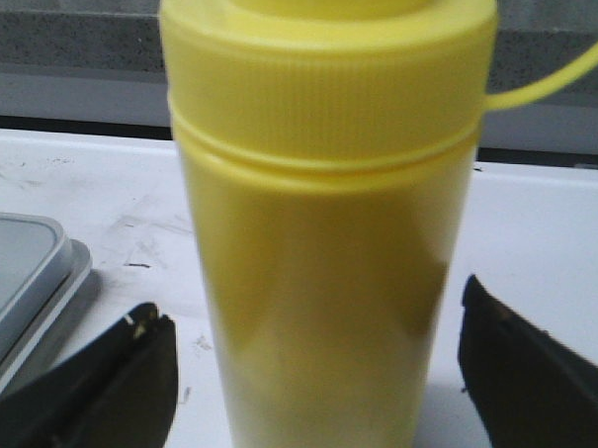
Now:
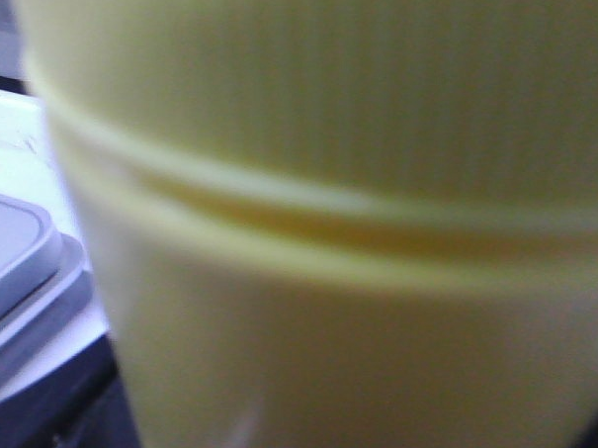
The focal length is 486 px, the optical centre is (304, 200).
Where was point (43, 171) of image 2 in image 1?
[20, 196]
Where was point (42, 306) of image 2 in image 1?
[69, 297]
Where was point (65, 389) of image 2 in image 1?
on the gripper
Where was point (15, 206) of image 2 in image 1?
[25, 223]
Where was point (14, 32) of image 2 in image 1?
out of view
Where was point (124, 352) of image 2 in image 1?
on the gripper
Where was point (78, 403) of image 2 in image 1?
on the gripper
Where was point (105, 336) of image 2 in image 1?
on the gripper
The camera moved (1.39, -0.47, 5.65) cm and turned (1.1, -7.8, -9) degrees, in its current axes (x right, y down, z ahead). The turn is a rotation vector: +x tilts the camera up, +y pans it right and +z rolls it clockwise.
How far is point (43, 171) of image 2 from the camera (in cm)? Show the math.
In image 1: (20, 196)
Lens distortion: small
Corrected for the turn = (20, 196) rotated by (-1.1, 7.8, 9) degrees = (106, 169)
Shift in x = 106 - 43 = 63 px
Pixels from centre = 106 - 304 = -198 px
Depth = (focal length · move right - pixels from centre · move ahead) / shift = (486 · 1.39 - (-198) · 5.65) / 63 = (675.54 - (-1118.7)) / 63 = 1794.24 / 63 = 28.5 cm
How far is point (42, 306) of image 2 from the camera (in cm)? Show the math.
In image 1: (69, 297)
Lens distortion: small
Corrected for the turn = (69, 297) rotated by (-1.1, 7.8, 9) degrees = (133, 270)
Shift in x = 133 - 42 = 91 px
Pixels from centre = 133 - 304 = -171 px
Depth = (focal length · move right - pixels from centre · move ahead) / shift = (486 · 1.39 - (-171) · 5.65) / 91 = (675.54 - (-966.15)) / 91 = 1641.69 / 91 = 18.0 cm
